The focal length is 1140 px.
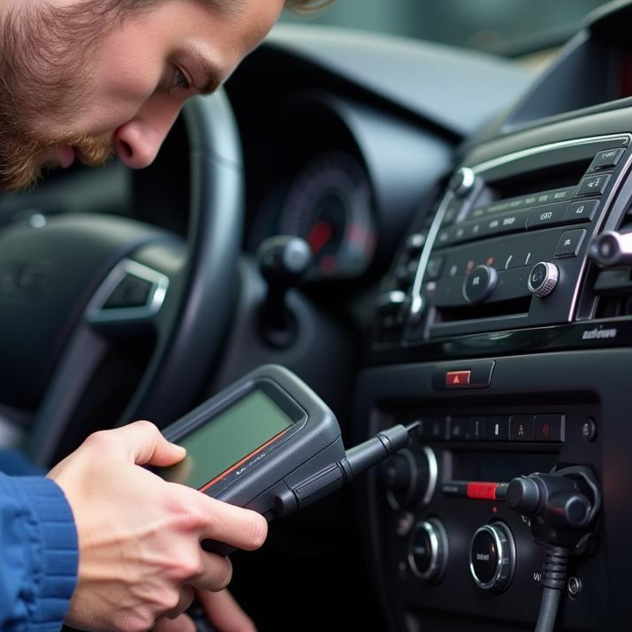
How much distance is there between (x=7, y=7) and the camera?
83 cm

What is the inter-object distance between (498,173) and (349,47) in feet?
1.47

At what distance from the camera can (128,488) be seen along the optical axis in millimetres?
700

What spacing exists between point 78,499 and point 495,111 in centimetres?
74

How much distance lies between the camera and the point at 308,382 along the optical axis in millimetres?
1181

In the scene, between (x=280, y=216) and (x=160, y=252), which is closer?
(x=160, y=252)

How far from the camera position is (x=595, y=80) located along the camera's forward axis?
1058 millimetres

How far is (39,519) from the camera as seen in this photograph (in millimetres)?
668

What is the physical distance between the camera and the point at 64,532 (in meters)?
0.67

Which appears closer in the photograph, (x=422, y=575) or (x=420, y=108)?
(x=422, y=575)

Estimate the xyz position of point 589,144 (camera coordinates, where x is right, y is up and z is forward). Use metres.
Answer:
(0.21, 0.13, 0.86)

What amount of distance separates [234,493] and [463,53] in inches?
35.6

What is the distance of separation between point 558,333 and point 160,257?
1.78 ft

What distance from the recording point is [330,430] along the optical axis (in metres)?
0.80

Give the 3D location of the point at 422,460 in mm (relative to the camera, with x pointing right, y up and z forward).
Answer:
(87, -118, 927)

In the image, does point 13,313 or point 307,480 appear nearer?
point 307,480

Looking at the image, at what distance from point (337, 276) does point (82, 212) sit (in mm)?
506

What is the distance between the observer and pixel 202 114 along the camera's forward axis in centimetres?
114

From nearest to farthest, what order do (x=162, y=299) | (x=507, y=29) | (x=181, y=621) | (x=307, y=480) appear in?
(x=307, y=480)
(x=181, y=621)
(x=162, y=299)
(x=507, y=29)

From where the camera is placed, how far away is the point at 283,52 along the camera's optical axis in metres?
1.35

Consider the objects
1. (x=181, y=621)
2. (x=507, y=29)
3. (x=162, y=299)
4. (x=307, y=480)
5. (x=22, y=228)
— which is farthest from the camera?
(x=507, y=29)

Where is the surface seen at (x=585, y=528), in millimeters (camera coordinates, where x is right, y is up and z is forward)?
(177, -140, 752)

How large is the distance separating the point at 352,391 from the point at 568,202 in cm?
44
